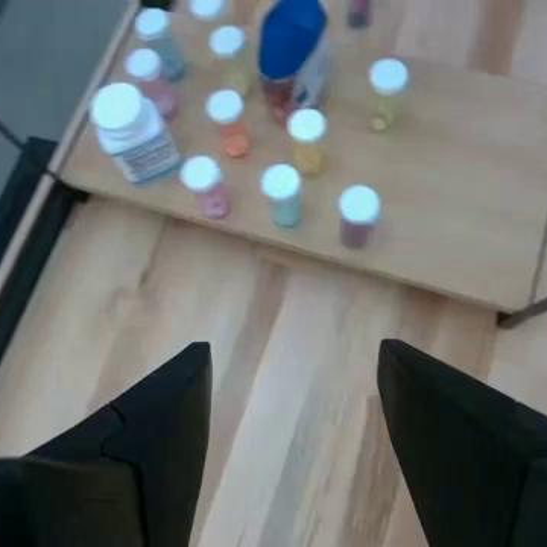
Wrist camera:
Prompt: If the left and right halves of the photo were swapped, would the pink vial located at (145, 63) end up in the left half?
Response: no

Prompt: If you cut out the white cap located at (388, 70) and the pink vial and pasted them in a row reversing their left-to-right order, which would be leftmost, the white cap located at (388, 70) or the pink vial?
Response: the white cap

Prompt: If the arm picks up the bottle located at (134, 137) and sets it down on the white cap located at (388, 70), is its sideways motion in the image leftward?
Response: no

